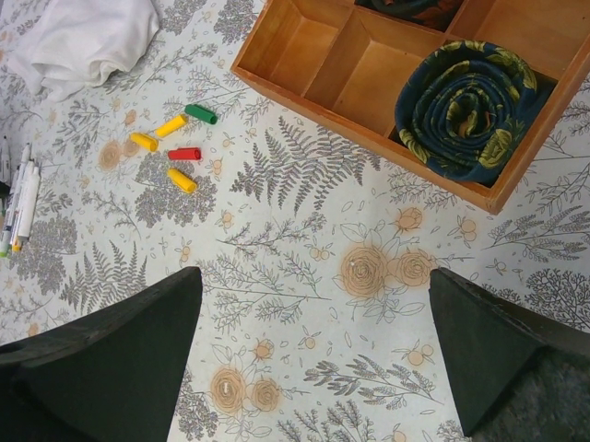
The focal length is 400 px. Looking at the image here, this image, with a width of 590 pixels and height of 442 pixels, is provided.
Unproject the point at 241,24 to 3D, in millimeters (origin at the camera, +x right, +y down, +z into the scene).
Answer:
(-58, -216, 443)

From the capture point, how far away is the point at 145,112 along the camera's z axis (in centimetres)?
49.7

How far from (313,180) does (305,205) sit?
0.025 m

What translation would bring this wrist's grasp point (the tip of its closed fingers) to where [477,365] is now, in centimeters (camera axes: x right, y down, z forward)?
(4.0, 1.9, -4.8)

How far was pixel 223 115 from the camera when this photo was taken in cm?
43.2

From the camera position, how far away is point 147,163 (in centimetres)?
47.9

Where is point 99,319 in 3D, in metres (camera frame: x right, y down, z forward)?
(-0.046, 0.023, 0.096)

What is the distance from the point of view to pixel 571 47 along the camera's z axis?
0.273 metres

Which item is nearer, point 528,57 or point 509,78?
point 509,78

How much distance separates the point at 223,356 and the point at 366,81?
28.6 centimetres

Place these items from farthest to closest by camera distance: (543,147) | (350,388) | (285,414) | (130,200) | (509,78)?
(130,200) > (285,414) > (350,388) > (543,147) > (509,78)

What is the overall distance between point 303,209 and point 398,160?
100mm

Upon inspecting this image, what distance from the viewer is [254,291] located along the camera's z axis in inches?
14.79

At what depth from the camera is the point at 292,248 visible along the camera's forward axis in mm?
364

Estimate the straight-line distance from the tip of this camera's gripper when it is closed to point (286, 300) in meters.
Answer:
0.216

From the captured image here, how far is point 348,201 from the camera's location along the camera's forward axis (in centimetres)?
34.5

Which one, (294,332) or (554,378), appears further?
(294,332)

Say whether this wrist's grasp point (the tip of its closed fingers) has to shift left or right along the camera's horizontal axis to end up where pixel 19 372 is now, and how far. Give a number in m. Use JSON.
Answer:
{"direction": "left", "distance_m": 0.048}

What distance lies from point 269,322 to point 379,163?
17.2 centimetres

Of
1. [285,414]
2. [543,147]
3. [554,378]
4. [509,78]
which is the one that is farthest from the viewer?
[285,414]

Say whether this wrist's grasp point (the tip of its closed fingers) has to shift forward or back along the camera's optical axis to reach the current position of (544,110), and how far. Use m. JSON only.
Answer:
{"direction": "forward", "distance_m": 0.085}

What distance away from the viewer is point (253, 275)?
379 millimetres

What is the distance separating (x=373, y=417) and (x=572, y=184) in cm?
22.3

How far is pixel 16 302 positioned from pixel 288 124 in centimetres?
46.2

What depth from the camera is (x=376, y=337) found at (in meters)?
0.313

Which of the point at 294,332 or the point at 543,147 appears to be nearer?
the point at 543,147

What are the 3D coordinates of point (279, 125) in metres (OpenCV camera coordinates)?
(-0.014, -0.093, 0.394)
